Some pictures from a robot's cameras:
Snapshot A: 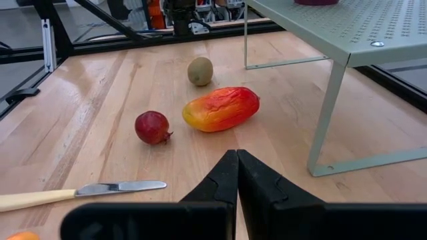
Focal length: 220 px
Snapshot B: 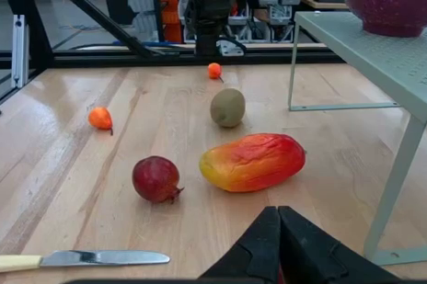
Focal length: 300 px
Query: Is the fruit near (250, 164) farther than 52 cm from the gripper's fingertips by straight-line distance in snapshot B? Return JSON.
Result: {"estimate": false}
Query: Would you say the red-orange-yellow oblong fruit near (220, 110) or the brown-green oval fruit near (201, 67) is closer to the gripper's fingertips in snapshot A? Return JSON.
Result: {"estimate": "red-orange-yellow oblong fruit"}
